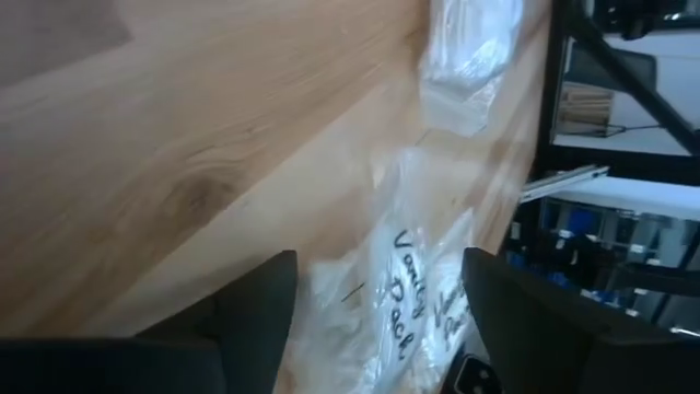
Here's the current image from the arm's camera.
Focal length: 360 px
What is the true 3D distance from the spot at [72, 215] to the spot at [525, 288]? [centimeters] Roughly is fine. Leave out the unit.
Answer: 9
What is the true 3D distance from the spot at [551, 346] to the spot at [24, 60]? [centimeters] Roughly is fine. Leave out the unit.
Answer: 10
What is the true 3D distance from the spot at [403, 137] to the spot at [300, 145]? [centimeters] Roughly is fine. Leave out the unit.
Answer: 6
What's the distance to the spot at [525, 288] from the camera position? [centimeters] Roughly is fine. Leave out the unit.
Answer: 8
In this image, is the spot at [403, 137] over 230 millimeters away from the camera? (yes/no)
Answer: no
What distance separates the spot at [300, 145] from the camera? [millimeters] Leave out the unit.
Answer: 107
